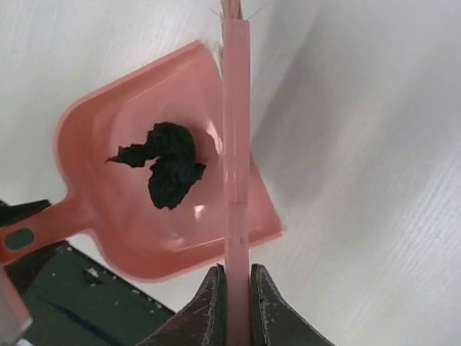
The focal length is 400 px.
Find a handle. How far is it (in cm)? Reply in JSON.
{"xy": [62, 220], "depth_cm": 28.1}
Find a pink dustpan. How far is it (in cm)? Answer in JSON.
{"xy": [153, 244], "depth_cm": 31.0}
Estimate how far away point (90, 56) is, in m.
0.300
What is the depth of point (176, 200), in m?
0.281
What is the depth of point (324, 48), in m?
0.255
